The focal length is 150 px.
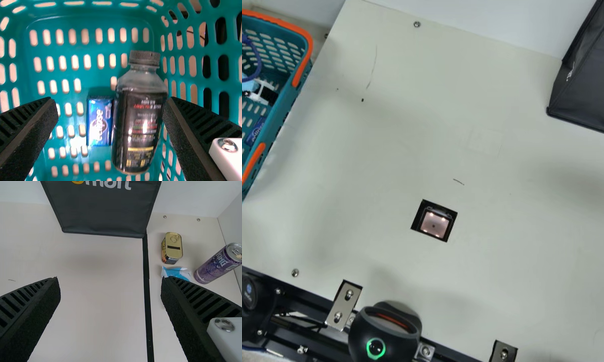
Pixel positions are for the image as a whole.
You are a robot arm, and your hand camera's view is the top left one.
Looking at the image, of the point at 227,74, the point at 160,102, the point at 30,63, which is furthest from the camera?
the point at 30,63

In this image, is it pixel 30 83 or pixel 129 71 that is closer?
pixel 129 71

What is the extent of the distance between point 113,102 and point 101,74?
4.9 centimetres

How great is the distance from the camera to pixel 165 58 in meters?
0.21

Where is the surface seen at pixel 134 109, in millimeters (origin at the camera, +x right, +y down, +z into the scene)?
(17, 26, 175)

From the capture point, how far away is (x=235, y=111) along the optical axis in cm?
11.5

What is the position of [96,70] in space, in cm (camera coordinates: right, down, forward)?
(-3.8, -2.8, 22.6)

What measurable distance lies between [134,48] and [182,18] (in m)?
0.08

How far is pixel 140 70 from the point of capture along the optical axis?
18.5 centimetres

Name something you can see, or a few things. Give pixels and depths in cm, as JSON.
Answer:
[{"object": "small blue pack", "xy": [100, 121], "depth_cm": 21.8}, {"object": "dark coffee bottle", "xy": [139, 124], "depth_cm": 17.9}]

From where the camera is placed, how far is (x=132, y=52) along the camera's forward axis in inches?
7.40

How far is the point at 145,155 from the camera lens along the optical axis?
0.19 m

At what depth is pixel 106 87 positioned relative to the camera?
0.766 ft

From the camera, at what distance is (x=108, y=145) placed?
227 millimetres

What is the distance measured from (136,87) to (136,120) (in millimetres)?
40

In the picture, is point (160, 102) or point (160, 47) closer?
point (160, 102)

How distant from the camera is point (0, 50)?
16.6 centimetres

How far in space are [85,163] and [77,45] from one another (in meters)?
0.20
